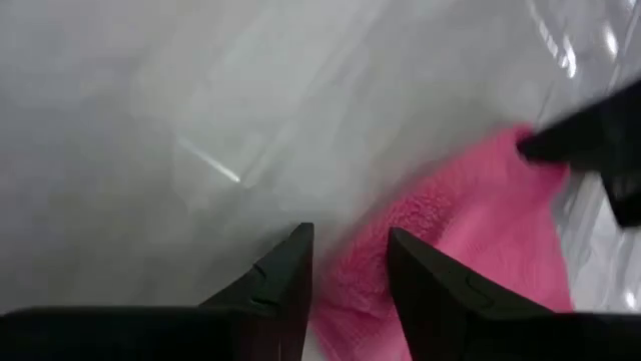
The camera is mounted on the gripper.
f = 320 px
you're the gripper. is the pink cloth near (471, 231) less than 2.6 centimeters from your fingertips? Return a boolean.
False

